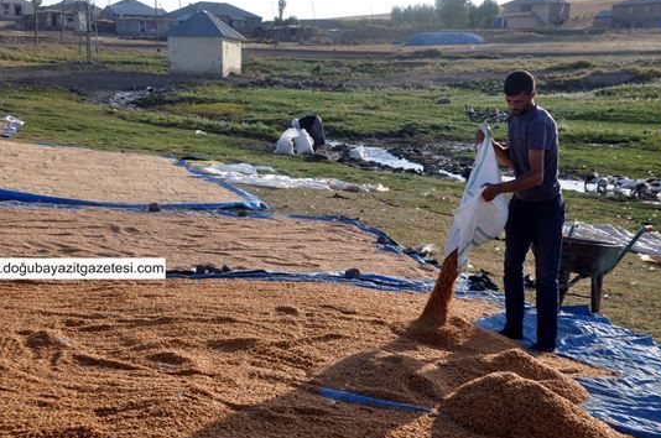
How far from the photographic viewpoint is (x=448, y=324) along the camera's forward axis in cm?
606

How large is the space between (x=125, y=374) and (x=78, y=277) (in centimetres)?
245

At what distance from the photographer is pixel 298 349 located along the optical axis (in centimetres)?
553

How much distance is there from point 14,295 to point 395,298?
294 centimetres

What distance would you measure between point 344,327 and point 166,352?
1.33m

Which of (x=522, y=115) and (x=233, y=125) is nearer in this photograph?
(x=522, y=115)

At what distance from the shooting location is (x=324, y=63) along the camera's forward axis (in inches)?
1907

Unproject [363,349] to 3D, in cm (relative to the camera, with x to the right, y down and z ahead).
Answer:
(21, 84, 560)

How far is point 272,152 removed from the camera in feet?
58.3

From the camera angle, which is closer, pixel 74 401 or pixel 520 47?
pixel 74 401

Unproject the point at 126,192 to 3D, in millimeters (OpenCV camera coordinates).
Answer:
(-2621, -342, 11272)

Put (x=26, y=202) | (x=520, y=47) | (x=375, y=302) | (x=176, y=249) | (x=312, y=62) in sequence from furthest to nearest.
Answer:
(x=520, y=47), (x=312, y=62), (x=26, y=202), (x=176, y=249), (x=375, y=302)

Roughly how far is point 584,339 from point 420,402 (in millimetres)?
2021

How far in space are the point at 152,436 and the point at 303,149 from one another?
13.9 m

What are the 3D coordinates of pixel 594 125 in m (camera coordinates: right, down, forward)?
(7.17, -2.54, 23.54)

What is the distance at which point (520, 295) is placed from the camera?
6.19 metres

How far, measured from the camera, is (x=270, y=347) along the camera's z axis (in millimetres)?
5540

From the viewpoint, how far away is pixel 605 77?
35191 mm

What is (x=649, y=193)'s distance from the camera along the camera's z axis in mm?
14522

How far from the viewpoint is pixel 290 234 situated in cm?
947

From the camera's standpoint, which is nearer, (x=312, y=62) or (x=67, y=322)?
(x=67, y=322)

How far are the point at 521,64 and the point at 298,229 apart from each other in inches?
1435

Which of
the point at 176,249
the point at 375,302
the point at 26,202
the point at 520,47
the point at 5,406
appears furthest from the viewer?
the point at 520,47
